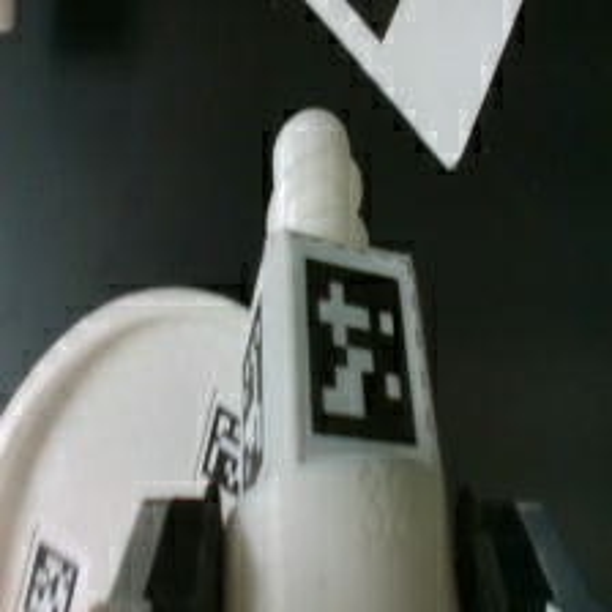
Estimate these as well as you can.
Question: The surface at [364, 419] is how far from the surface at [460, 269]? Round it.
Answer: around 15 centimeters

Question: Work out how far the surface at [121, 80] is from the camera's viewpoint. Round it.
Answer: around 21 centimeters

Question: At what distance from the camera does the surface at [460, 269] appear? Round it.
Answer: around 21 centimeters

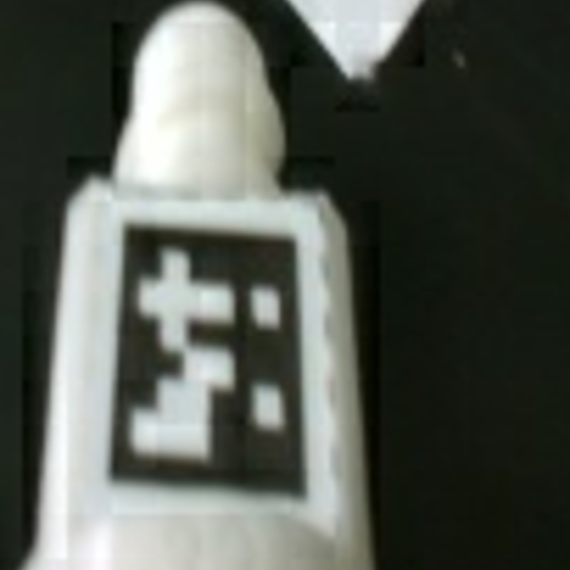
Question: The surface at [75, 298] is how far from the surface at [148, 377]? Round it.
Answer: around 1 centimeter

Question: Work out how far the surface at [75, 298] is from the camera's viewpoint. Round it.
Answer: around 9 centimeters

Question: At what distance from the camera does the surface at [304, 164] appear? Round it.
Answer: around 14 centimeters

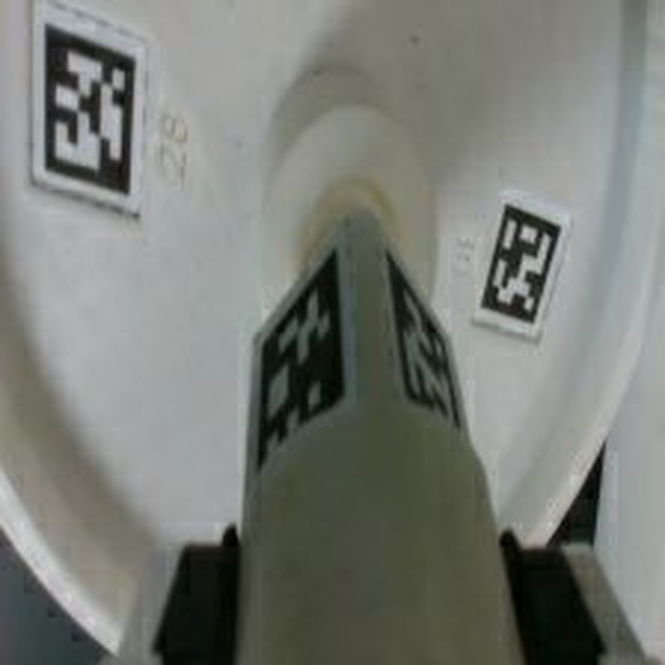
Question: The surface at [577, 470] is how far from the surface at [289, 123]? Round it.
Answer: around 12 centimeters

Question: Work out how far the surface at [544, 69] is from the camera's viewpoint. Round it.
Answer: around 13 centimeters

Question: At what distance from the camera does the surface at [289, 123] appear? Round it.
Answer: around 12 centimeters

